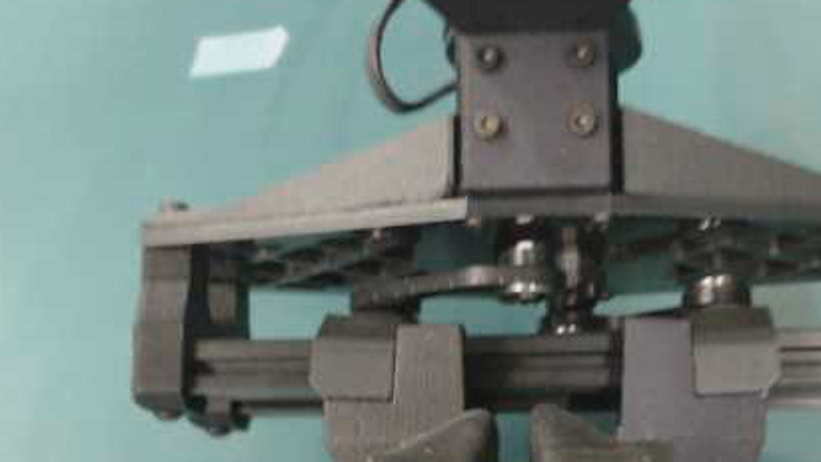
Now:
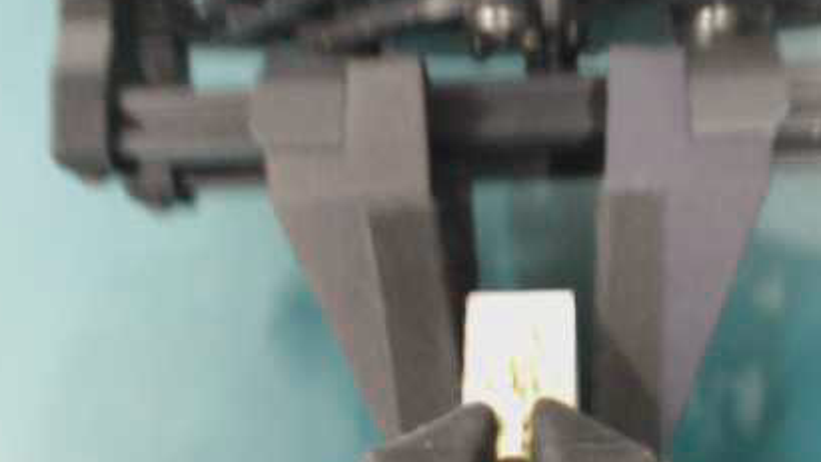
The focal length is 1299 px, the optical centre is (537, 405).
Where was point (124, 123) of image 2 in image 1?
[199, 369]
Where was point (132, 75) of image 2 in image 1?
[206, 326]
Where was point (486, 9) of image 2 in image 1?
[517, 283]
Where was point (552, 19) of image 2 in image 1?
[573, 278]
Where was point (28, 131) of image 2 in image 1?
[95, 345]
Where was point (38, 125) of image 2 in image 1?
[104, 339]
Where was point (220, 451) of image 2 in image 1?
out of view
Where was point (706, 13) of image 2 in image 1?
[707, 278]
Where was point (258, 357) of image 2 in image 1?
out of view
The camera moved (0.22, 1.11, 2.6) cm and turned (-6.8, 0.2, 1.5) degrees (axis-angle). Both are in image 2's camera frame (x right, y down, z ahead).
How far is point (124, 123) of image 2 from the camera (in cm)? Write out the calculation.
Same point in image 1: (199, 369)
Lens distortion: small
Without the rotation = (199, 369) rotated by (6.8, -0.2, -1.5) degrees = (188, 222)
Parallax in y = 222 - 123 = 99 px
Pixels from centre = 222 - 405 = -183 px
Depth = (focal length · move down - pixels from centre · move ahead) / parallax = (1299 · 1.11 - (-183) · 2.6) / 99 = (1441.89 - (-475.8)) / 99 = 1917.69 / 99 = 19.4 cm
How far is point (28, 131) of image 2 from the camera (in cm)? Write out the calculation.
Same point in image 1: (95, 345)
Lens distortion: small
Without the rotation = (95, 345) rotated by (6.8, -0.2, -1.5) degrees = (81, 201)
Parallax in y = 201 - 131 = 70 px
Pixels from centre = 201 - 405 = -204 px
Depth = (focal length · move down - pixels from centre · move ahead) / parallax = (1299 · 1.11 - (-204) · 2.6) / 70 = (1441.89 - (-530.4)) / 70 = 1972.29 / 70 = 28.2 cm
